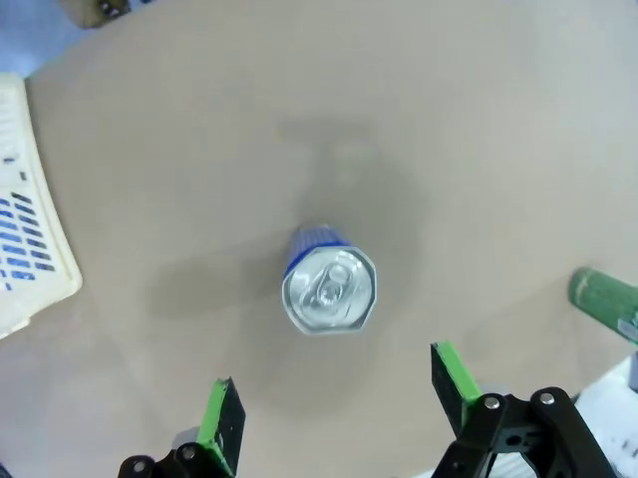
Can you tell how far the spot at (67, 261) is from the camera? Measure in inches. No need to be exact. 11 inches.
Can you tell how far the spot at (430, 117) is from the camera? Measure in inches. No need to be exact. 12 inches.
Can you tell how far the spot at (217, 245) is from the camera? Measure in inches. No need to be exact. 12 inches.
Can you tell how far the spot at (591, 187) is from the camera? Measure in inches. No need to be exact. 13 inches.
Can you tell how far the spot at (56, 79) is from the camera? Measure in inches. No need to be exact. 10 inches.
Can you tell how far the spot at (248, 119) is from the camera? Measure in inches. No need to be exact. 11 inches.
